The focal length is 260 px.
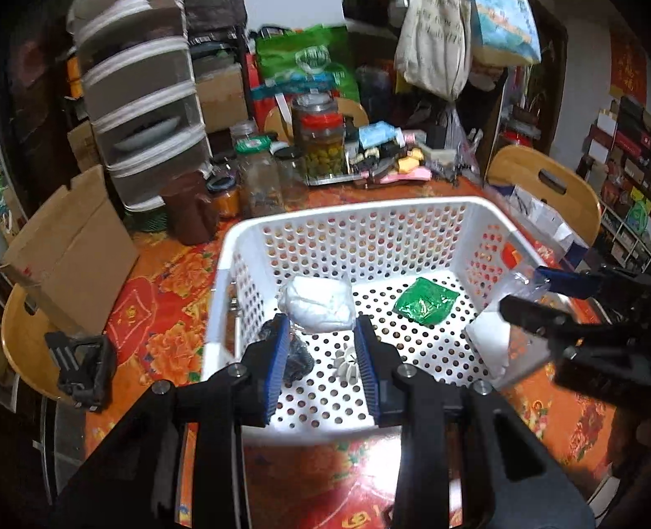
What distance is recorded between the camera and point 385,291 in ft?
1.060

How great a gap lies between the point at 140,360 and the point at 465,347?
0.420 meters

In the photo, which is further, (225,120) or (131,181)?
(225,120)

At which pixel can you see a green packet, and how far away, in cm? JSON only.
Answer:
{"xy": [425, 300], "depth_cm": 29.6}

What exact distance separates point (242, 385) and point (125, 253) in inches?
17.83

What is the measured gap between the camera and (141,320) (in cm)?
31.1

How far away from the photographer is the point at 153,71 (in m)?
0.267

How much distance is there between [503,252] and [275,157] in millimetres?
380

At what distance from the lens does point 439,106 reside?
2.335ft

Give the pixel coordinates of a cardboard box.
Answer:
[70,246]

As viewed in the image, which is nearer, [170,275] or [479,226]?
[479,226]

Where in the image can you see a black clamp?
(80, 367)

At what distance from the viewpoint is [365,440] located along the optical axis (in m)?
0.209

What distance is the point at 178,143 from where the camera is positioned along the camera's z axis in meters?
0.381

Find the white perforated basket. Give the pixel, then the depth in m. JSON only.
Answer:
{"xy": [360, 209], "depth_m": 0.263}

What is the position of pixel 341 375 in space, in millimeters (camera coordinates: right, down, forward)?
(17, 115, 249)

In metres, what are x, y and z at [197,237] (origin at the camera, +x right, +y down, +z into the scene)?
(-0.227, -0.047, 0.413)

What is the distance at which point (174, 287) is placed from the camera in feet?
1.167

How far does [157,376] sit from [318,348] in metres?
0.212

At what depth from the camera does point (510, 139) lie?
1.419 m

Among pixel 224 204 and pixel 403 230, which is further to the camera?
pixel 224 204
